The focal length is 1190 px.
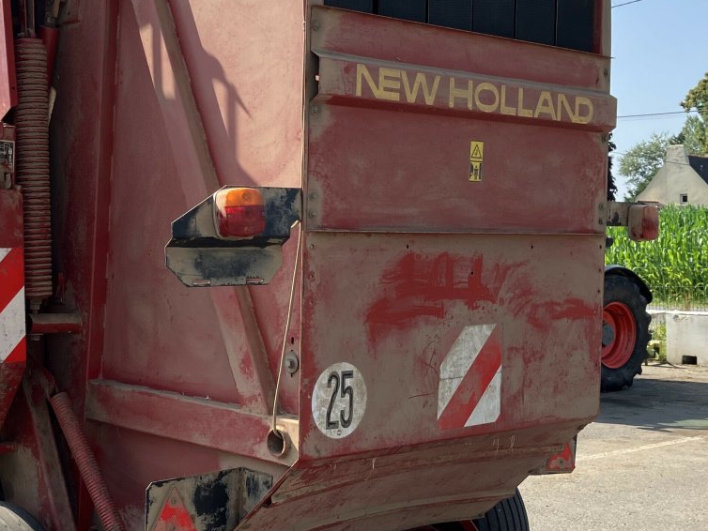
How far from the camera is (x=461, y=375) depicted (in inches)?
152

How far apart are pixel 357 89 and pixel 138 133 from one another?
84cm

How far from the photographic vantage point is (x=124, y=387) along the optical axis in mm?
3926

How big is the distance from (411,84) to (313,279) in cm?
70

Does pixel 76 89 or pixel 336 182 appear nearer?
pixel 336 182

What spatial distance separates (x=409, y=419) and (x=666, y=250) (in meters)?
24.4

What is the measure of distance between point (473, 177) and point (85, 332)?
1415 mm

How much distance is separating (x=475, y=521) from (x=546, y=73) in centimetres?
200

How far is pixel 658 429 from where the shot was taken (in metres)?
10.9

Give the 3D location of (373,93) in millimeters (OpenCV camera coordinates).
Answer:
(54, -502, 3509)

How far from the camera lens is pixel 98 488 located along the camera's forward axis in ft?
12.6

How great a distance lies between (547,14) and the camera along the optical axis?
420 centimetres

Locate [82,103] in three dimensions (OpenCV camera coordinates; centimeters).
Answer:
(-94, -56, 408)

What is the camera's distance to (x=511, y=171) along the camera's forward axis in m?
4.01

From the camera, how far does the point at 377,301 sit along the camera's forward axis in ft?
11.7

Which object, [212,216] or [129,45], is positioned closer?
[212,216]

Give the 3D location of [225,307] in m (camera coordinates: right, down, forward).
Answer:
(-0.39, 0.13, 3.57)

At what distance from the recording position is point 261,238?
10.8ft

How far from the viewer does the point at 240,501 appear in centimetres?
360

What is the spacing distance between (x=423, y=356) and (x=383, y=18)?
1043mm

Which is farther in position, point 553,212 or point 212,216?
point 553,212
